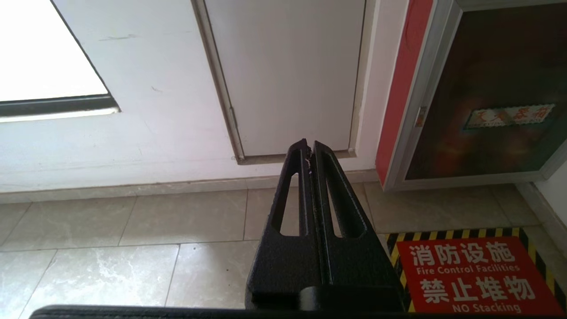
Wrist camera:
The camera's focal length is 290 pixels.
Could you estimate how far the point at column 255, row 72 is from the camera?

The depth of the point at column 255, row 72 is 42.8 in.

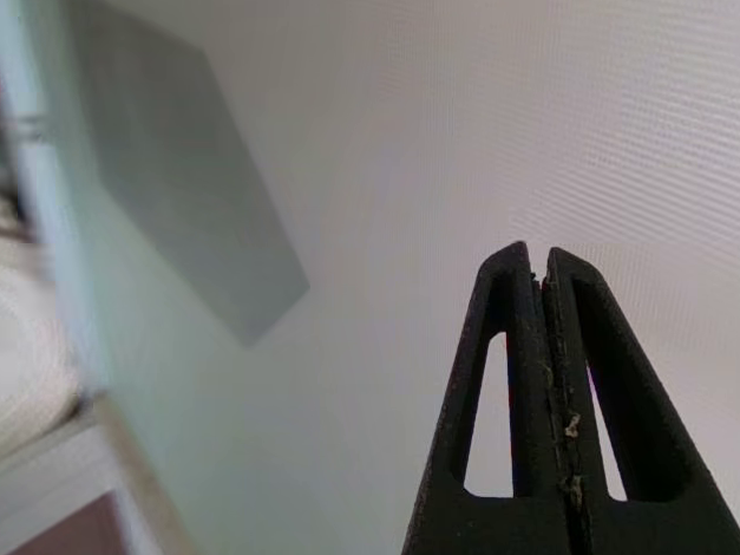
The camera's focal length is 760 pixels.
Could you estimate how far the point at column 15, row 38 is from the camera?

The depth of the point at column 15, row 38 is 21.9 in.

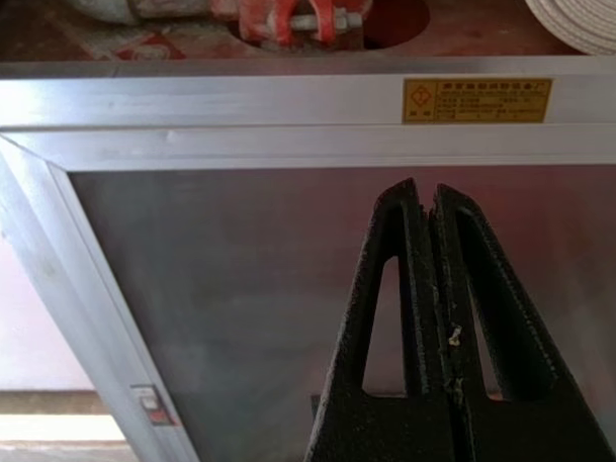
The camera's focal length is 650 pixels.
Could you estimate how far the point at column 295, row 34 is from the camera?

The depth of the point at column 295, row 34 is 17.2 in.

